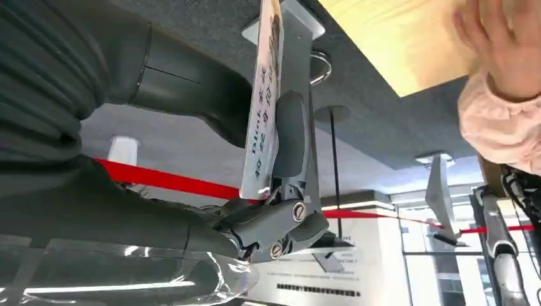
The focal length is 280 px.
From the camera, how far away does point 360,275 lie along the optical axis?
4875mm

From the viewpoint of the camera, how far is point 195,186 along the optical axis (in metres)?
0.927

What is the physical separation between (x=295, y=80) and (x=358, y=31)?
33.00 inches

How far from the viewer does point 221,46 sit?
4.837ft

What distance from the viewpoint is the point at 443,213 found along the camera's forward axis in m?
2.955

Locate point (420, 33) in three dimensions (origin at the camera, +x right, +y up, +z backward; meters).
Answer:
(0.211, 0.171, -0.385)

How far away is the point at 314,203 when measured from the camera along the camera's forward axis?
1.069 metres

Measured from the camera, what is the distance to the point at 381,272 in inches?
184.95

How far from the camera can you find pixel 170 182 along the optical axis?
2.805ft

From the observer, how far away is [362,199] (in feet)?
17.031

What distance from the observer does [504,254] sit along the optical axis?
1.293 metres

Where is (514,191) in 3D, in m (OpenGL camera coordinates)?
(1.275, -0.193, -1.430)

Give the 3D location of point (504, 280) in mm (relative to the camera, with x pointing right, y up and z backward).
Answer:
(1089, -586, -1275)
